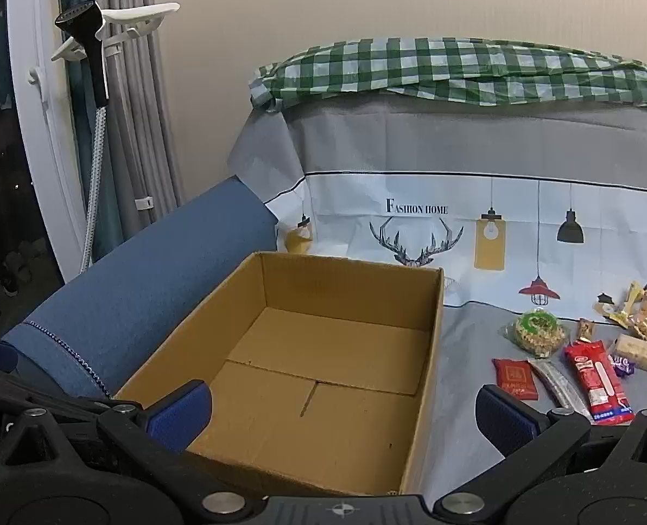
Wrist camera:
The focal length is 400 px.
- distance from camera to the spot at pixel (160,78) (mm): 1074
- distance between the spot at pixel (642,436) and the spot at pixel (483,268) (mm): 724
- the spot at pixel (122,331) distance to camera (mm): 438
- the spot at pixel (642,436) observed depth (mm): 63
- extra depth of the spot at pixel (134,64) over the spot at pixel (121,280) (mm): 454
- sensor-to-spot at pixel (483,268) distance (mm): 745
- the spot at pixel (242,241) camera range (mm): 699
